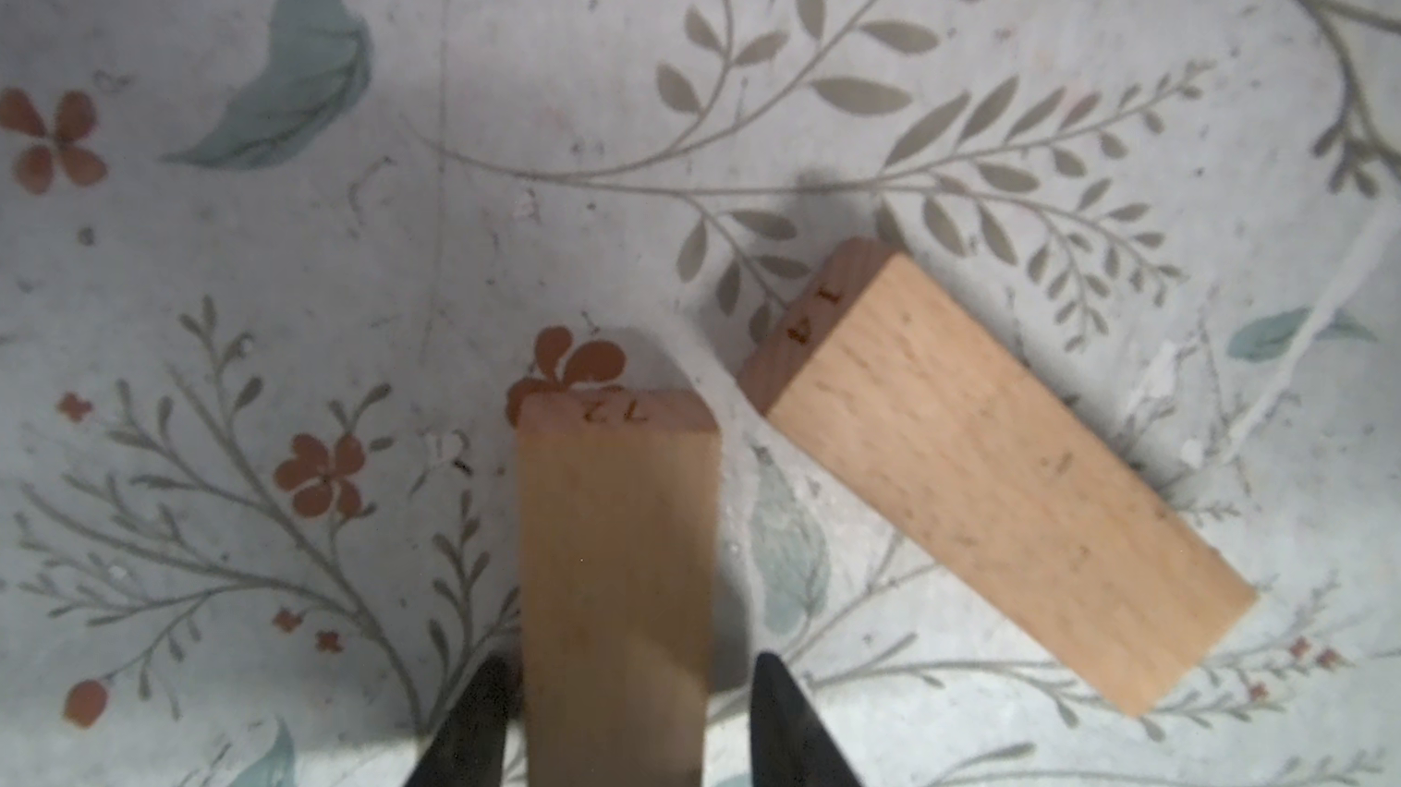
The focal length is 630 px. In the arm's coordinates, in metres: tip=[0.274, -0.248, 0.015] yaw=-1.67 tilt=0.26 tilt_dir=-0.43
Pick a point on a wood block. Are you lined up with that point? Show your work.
Wood block: at (887, 384)
Where the gripper would land: (622, 698)
Gap right in the picture ≈ 0.031 m
Gap up in the picture ≈ 0.047 m
Picture right, in the arm's axes = (cos(yaw), sin(yaw)) = (cos(-1.67), sin(-1.67)) = (-0.099, -0.995)
Picture up, in the arm's axes = (-sin(yaw), cos(yaw)) = (0.995, -0.099)
Move = gap right × picture right + gap up × picture up = 0.031 × (-0.099, -0.995) + 0.047 × (0.995, -0.099) = (0.044, -0.035) m
Goal = tip + move = (0.274, -0.248) + (0.044, -0.035) = (0.318, -0.283) m
Distance to move = √(0.044² + (-0.035)²) = 0.056 m
Lined up (within 0.02 m)? 0.056 ≥ 0.02, so no
